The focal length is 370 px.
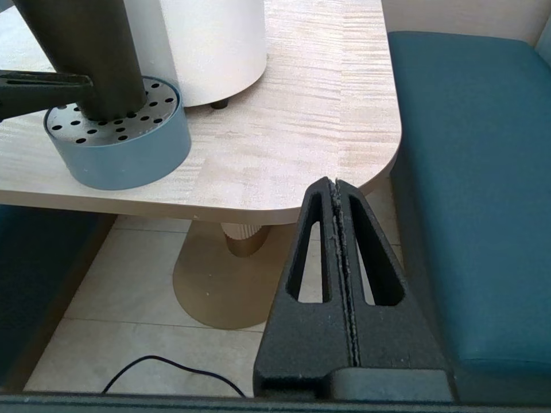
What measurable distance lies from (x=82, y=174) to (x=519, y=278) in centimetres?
65.8

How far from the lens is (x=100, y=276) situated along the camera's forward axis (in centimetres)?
114.8

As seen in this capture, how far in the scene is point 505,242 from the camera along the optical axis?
2.137ft

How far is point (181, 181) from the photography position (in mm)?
351

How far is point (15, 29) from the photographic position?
615 millimetres

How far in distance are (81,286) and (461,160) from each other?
110.1 cm

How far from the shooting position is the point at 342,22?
1.990ft

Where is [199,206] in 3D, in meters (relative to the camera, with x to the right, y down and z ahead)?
(-0.066, -0.001, 0.327)

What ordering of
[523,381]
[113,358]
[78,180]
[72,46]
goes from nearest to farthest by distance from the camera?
[72,46] < [78,180] < [523,381] < [113,358]

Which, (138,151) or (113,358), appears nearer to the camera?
(138,151)

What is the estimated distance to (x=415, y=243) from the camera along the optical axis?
0.77m

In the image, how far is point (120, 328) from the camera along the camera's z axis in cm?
102.9

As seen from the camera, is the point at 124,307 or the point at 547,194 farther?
the point at 124,307

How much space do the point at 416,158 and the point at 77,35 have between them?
2.430 feet

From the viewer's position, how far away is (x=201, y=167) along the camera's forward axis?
1.190ft

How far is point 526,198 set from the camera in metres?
0.72

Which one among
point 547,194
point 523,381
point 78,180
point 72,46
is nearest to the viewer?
point 72,46

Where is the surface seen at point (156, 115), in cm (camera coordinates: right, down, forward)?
(-10.8, -8.3, 34.2)

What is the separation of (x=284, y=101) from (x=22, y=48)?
0.42 metres

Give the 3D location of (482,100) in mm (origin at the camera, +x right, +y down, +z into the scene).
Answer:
(568, -292, 973)

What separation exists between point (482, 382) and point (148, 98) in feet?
2.06

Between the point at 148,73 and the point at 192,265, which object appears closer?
the point at 148,73

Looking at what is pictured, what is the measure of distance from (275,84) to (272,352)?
1.434ft
